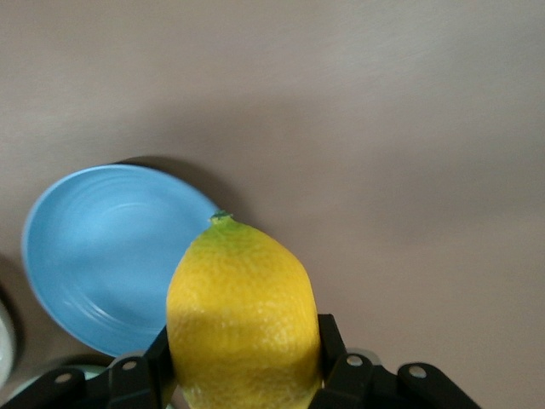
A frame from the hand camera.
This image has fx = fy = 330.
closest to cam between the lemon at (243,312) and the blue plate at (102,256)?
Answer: lemon
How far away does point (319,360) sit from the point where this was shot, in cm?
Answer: 13
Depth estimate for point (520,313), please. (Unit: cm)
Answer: 31
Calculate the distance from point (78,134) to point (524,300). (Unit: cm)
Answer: 43
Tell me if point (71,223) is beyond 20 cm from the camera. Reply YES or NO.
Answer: YES
